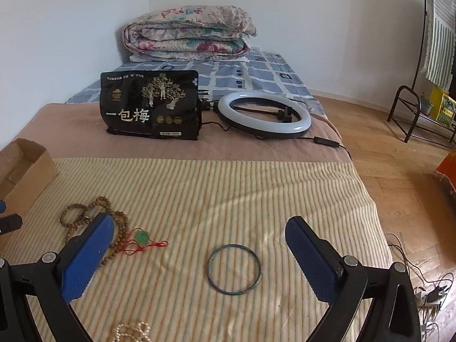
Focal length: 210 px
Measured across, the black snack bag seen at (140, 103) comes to 0.147 m.
